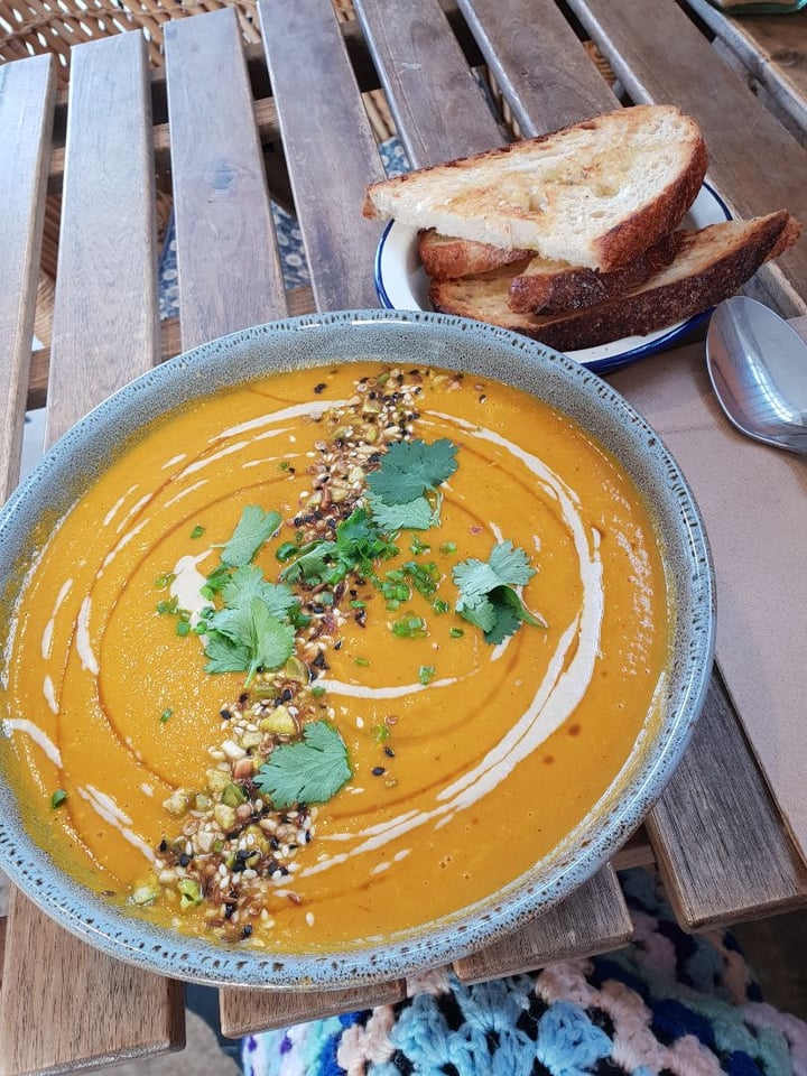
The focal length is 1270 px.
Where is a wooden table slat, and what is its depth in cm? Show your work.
Position in the image: (102, 232)
Edge pixels: (65, 430), (122, 34)
Size in pixels = sqrt((122 - 65)**2 + (430 - 34)**2) = 400 px
Physical size ~ 17.6 cm
Depth = focal length * physical size / size in pixels = 1270 * 17.6 / 400 = 55.9 cm
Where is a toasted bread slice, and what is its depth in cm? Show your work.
Position in the image: (562, 188)
Edge pixels: (363, 212), (703, 168)
Size in pixels = sqrt((703 - 363)**2 + (212 - 168)**2) = 343 px
Physical size ~ 13.0 cm
Depth = focal length * physical size / size in pixels = 1270 * 13.0 / 343 = 48.1 cm
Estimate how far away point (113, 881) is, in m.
0.357
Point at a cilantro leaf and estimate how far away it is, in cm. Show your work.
Position in the image: (306, 768)
Edge pixels: (265, 794), (344, 743)
Size in pixels = sqrt((344 - 265)**2 + (794 - 743)**2) = 94 px
Physical size ~ 2.7 cm
Depth = focal length * physical size / size in pixels = 1270 * 2.7 / 94 = 36.5 cm
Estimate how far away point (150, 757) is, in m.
0.375
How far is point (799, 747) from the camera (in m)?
0.362
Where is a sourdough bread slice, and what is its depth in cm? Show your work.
Position in the image: (645, 304)
Edge pixels: (436, 307), (796, 237)
Size in pixels = sqrt((796 - 436)**2 + (307 - 237)**2) = 367 px
Physical size ~ 12.9 cm
Depth = focal length * physical size / size in pixels = 1270 * 12.9 / 367 = 44.6 cm
